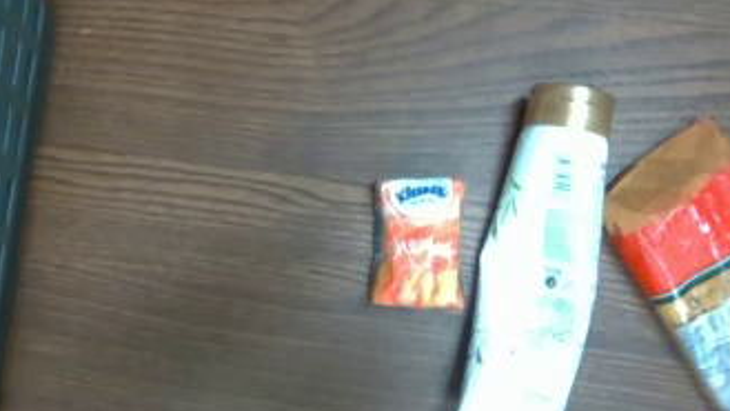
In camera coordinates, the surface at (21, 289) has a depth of 44 cm.
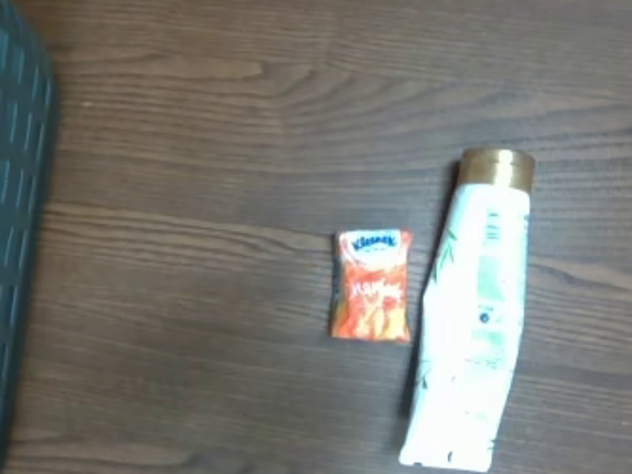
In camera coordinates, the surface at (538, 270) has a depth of 43 cm.
